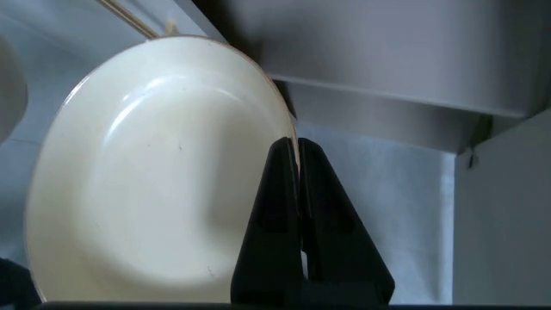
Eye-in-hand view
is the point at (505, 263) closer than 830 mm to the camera Yes
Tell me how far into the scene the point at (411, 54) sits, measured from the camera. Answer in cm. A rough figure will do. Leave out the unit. 42
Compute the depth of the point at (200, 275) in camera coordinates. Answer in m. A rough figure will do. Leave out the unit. 0.17
